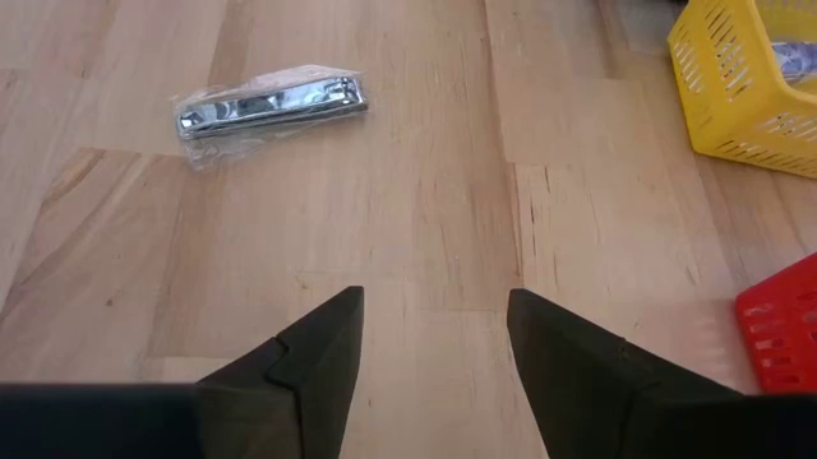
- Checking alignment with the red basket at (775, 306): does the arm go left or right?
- right
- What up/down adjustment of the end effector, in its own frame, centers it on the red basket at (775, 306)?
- 32 millimeters down
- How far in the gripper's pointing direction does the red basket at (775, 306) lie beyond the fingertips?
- around 52 millimeters
